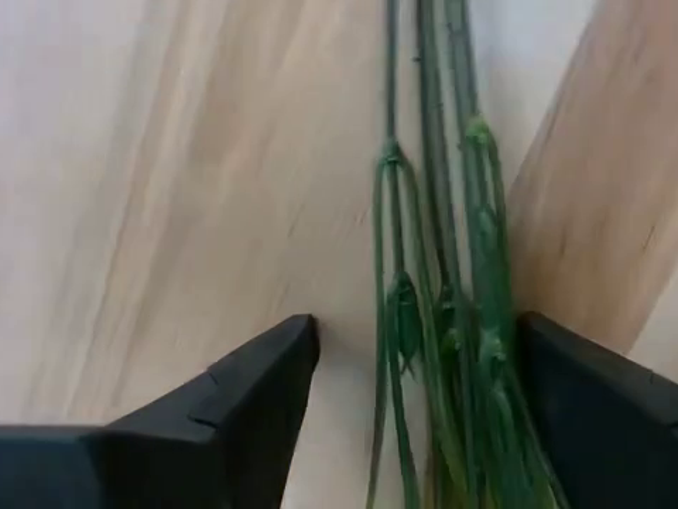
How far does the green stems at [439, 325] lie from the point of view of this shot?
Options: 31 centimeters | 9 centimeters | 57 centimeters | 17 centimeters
9 centimeters
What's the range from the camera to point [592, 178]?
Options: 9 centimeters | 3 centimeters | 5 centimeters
9 centimeters
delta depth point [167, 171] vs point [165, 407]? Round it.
3 centimeters
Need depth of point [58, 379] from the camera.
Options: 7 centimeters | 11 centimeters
11 centimeters
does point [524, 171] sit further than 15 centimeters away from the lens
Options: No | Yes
No
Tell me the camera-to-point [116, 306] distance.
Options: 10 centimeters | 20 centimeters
10 centimeters
